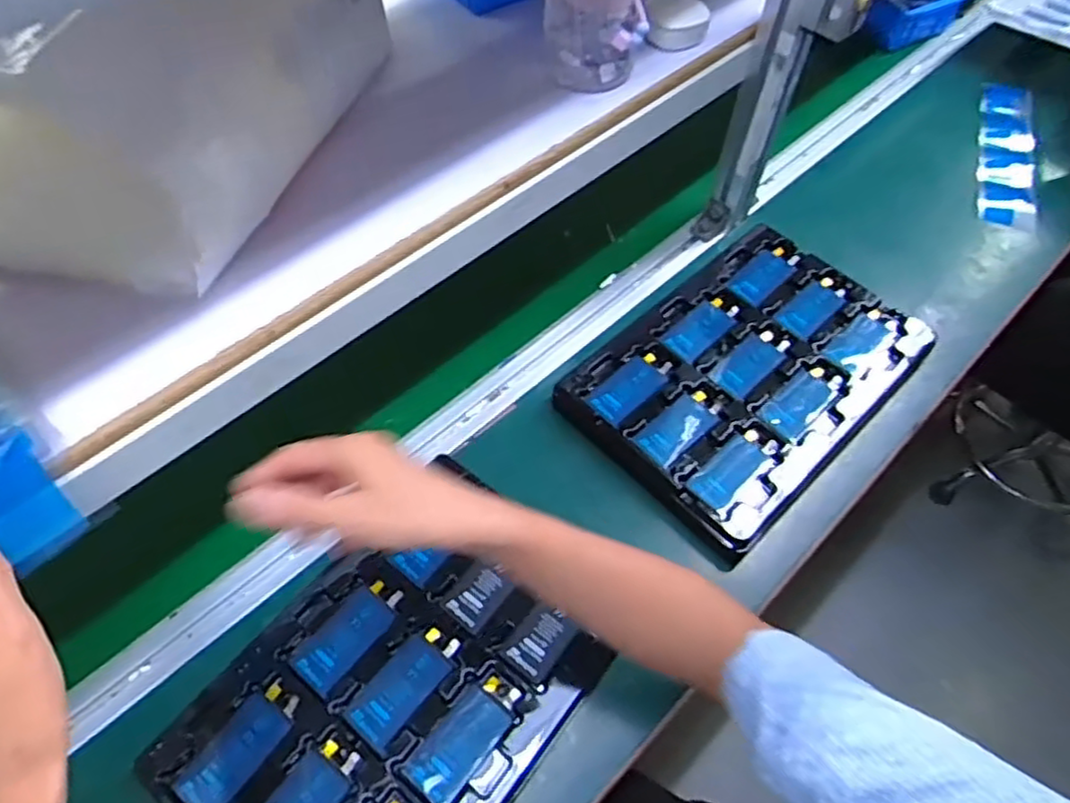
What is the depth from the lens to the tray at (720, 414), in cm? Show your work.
Edge pixels: (840, 270), (642, 486)
Physical span parallel to the image plane ≈ 30.1 cm
Span in pixels = √((840 − 642)² + (486 − 270)²) = 293 px
Focal length ≈ 690 px
Distance = focal length × physical span / span in pixels = 690 × 30.1 / 293 = 70.9 cm
